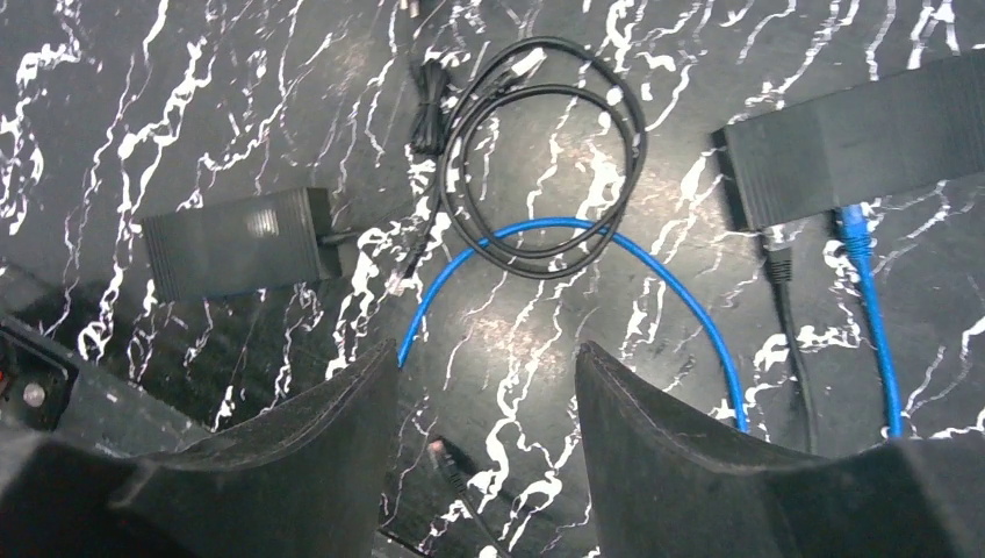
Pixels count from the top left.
**Depth to the blue connector located at (856, 238), please.
a: 5.9 inches
b: 24.2 inches
c: 11.9 inches**
c

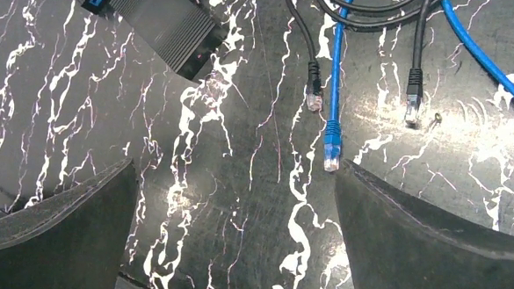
**Depth to the black adapter block located at (170, 23), please.
a: 43.6 inches
b: 26.4 inches
c: 15.9 inches**
c

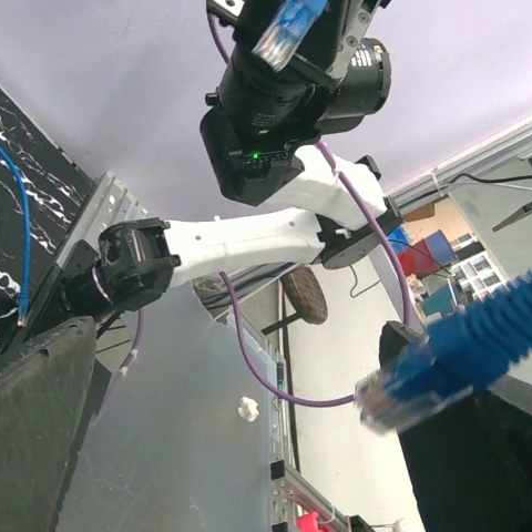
**Depth to the blue connector located at (449, 365), please.
a: 1.8 inches
b: 8.5 inches
c: 18.7 inches
d: 3.9 inches**
d

